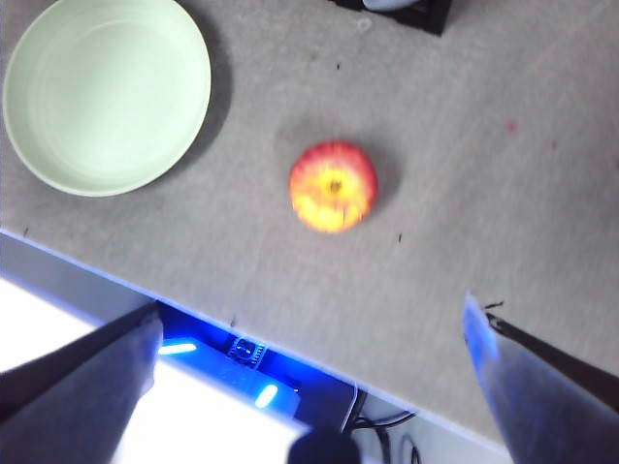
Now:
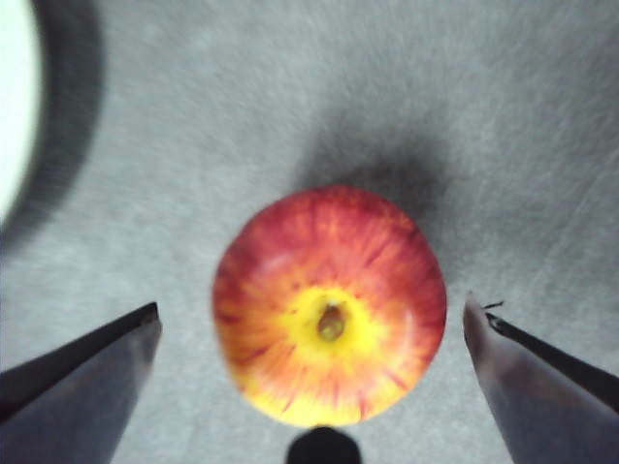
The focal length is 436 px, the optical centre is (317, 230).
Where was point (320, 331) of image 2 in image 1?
[331, 188]
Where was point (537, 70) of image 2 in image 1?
[424, 111]
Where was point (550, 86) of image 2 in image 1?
[430, 118]
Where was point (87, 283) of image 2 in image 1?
[211, 193]
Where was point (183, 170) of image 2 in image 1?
[266, 143]
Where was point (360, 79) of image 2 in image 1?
[351, 109]
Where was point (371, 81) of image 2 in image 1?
[355, 110]
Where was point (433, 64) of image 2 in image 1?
[382, 105]
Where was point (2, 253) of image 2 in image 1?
[167, 177]
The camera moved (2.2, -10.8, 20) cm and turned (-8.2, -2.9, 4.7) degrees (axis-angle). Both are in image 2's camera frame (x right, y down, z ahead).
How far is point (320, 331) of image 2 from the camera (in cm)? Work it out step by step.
In image 1: (331, 188)
Lens distortion: small
Without the rotation = (331, 188) rotated by (8.2, 2.9, -4.7) degrees = (348, 122)
Shift in y = 122 − 331 = -209 px
Pixels from centre = 122 − 230 = -108 px
Depth = (focal length × move down − pixels from centre × move ahead) ÷ shift = (436 × (-10.8) − (-108) × 20) ÷ (-209) = (-4708.8 − (-2160)) ÷ (-209) = -2548.8 ÷ (-209) = 12.2 cm
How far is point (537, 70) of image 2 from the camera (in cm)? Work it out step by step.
In image 1: (424, 111)
Lens distortion: small
Without the rotation = (424, 111) rotated by (8.2, 2.9, -4.7) degrees = (441, 28)
Shift in x = 441 − 537 = -96 px
Pixels from centre = 441 − 317 = 124 px
Depth = (focal length × move right − pixels from centre × move ahead) ÷ shift = (436 × 2.2 − 124 × 20) ÷ (-96) = (959.2 − 2480) ÷ (-96) = -1520.8 ÷ (-96) = 15.8 cm
